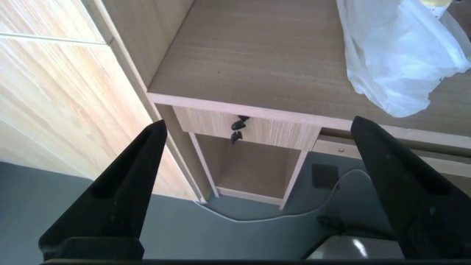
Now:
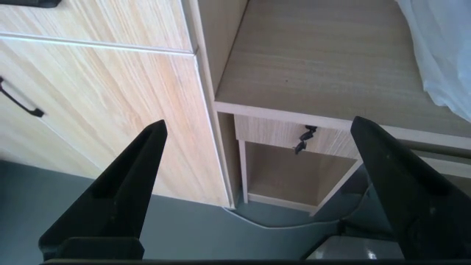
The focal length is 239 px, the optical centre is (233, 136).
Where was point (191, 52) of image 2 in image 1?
[104, 43]
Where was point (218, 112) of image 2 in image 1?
[157, 104]
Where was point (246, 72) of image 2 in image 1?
[182, 64]
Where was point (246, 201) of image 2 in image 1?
[217, 195]
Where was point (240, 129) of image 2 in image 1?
[182, 120]
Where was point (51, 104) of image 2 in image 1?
[0, 99]
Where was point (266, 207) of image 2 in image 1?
[237, 201]
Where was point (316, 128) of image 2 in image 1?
[248, 118]
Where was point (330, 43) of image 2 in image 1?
[268, 35]
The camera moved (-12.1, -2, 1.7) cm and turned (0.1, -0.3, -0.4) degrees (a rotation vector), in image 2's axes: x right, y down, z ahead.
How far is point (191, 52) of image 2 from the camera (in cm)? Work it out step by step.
Match in image 1: (104, 43)
Lens distortion: small
Without the rotation = (104, 43) rotated by (-0.1, 0.3, 0.4) degrees = (106, 43)
Parallax in x = 106 − 191 = -85 px
Pixels from centre = 106 − 233 = -127 px
Depth = (focal length × move right − pixels from centre × move ahead) / parallax = (239 × (-12.1) − (-127) × 1.7) / (-85) = (-2891.9 − (-215.9)) / (-85) = -2676 / (-85) = 31.5 cm
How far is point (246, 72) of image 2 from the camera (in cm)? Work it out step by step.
Match in image 1: (182, 64)
Lens distortion: small
Without the rotation = (182, 64) rotated by (-0.1, 0.3, 0.4) degrees = (184, 64)
Parallax in x = 184 − 246 = -62 px
Pixels from centre = 184 − 233 = -49 px
Depth = (focal length × move right − pixels from centre × move ahead) / parallax = (239 × (-12.1) − (-49) × 1.7) / (-62) = (-2891.9 − (-83.3)) / (-62) = -2808.6 / (-62) = 45.3 cm
